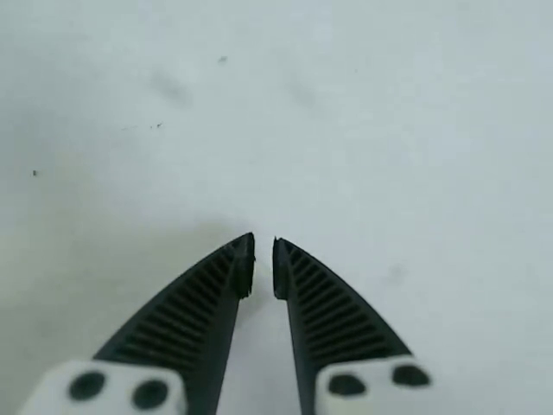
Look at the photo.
Input: Checking: how far is the surface at (104, 58) from my camera right now?
Output: 6.1 inches
Input: Checking: how far is the surface at (101, 369) from my camera right now?
Output: 3.0 inches
Input: Checking: how far is the surface at (5, 244) from my camera right now?
Output: 6.6 inches
Input: Checking: how far is the surface at (307, 324) from my camera right now?
Output: 3.9 inches
Input: Checking: how far is the surface at (137, 259) from my camera right now?
Output: 6.6 inches
Input: Checking: how far is the surface at (397, 306) from my camera right now?
Output: 6.7 inches
Input: From the camera, how far is the surface at (399, 292)?
Output: 6.7 inches
